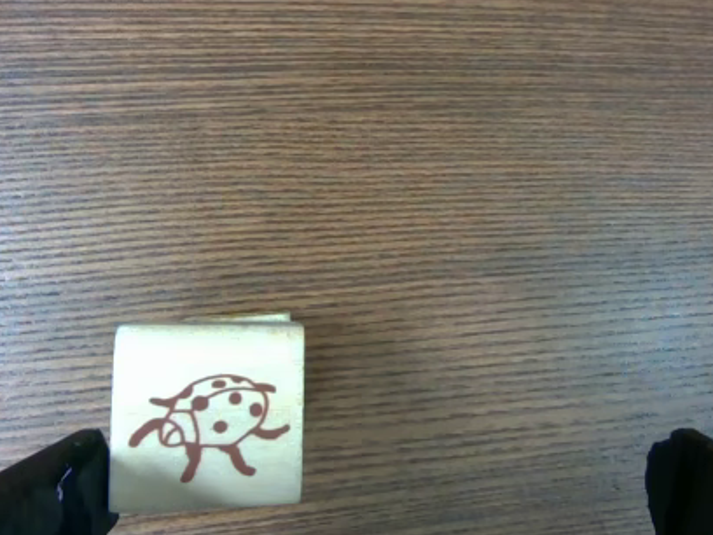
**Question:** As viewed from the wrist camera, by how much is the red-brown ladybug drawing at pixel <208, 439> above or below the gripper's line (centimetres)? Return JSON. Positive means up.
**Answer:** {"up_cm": 0.5}

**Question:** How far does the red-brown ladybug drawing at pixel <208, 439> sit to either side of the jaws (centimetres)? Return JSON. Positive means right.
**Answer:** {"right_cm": -2.9}

